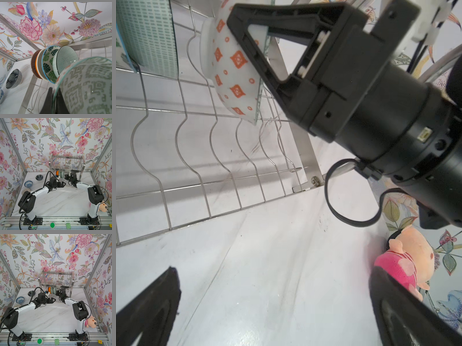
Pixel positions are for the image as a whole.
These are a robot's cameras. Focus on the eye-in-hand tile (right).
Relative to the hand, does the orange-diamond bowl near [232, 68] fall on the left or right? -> Left.
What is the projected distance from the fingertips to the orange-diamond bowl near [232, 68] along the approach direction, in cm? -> 10.6 centimetres.
